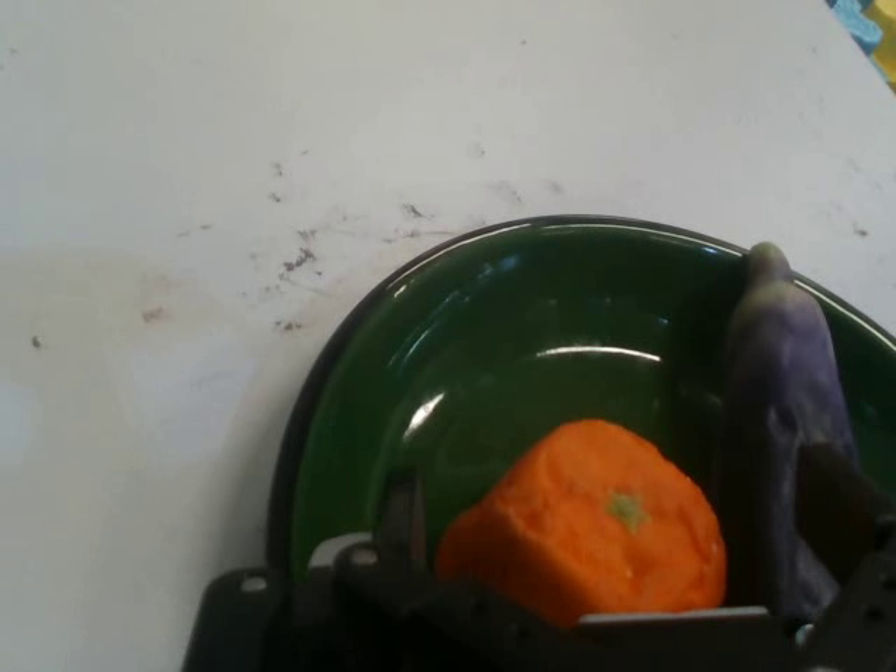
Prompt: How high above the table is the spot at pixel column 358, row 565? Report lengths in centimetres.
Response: 8.3 centimeters.

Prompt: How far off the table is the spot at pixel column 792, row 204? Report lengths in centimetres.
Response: 0.0 centimeters.

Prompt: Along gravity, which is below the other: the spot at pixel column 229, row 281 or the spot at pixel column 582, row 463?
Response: The spot at pixel column 229, row 281.

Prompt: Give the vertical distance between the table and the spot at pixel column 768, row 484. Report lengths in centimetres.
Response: 3.7 centimeters.

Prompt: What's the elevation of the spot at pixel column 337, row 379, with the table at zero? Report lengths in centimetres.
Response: 3.2 centimeters.

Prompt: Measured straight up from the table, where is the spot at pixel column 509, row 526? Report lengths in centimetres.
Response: 4.5 centimeters.

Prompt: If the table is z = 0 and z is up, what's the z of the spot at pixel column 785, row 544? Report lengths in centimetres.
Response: 3.9 centimeters.

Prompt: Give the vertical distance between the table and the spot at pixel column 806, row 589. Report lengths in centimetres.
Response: 3.9 centimeters.

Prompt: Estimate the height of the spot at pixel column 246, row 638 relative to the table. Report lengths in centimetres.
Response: 9.0 centimeters.

